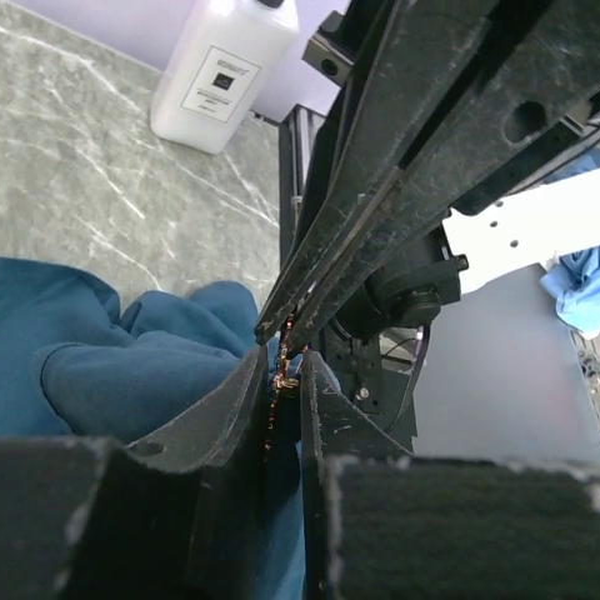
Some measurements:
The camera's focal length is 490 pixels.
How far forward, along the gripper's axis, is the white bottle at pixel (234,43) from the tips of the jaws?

In the gripper's forward direction, the gap from the tips to the white bottle at pixel (234,43) measures 32.7 centimeters.

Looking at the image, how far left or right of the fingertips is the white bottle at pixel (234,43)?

To line the gripper up with the white bottle at pixel (234,43), it needs to move 5.6 centimeters to the left.

